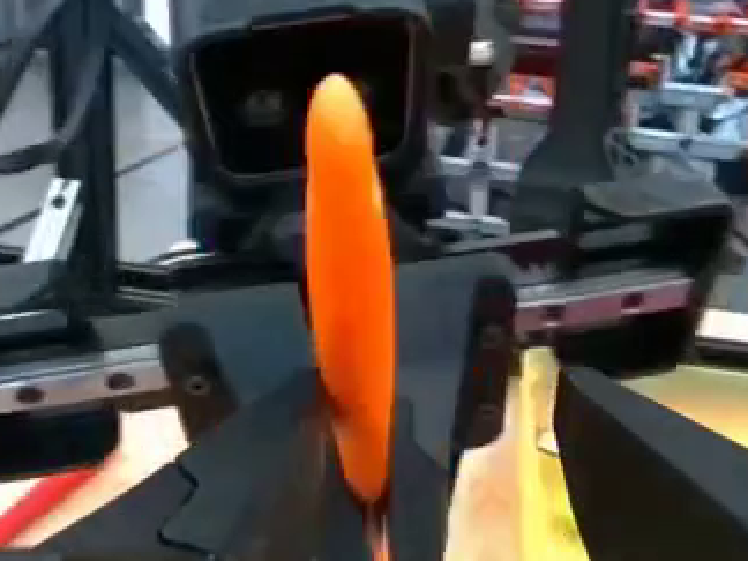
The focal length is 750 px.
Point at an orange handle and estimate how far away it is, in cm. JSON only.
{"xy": [349, 257], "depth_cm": 9.2}
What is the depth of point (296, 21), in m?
0.138
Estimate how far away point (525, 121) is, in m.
2.024
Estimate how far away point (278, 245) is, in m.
0.172
